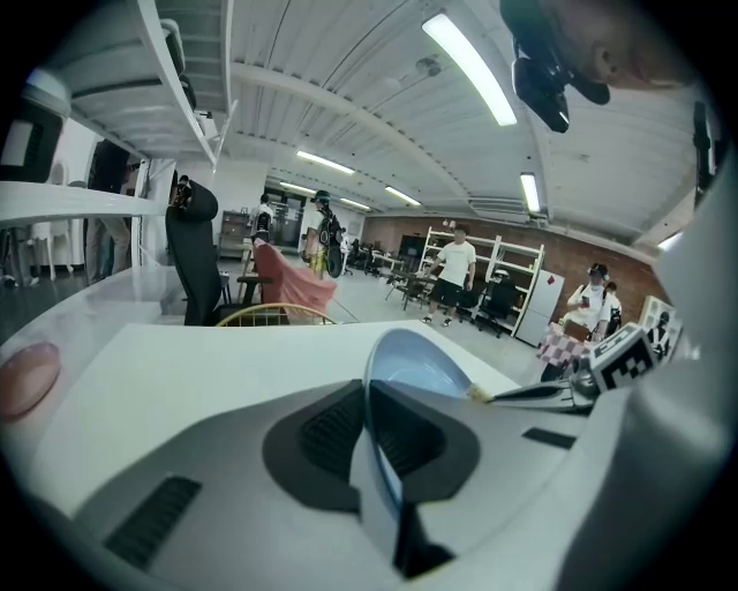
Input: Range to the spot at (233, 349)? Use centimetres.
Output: 26.1 centimetres.
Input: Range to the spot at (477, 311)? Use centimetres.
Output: 364.3 centimetres.
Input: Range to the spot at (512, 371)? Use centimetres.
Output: 186.2 centimetres.
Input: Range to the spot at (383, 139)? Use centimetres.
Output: 234.4 centimetres.
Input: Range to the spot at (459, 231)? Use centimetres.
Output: 240.8 centimetres.
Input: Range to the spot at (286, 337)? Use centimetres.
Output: 33.9 centimetres.
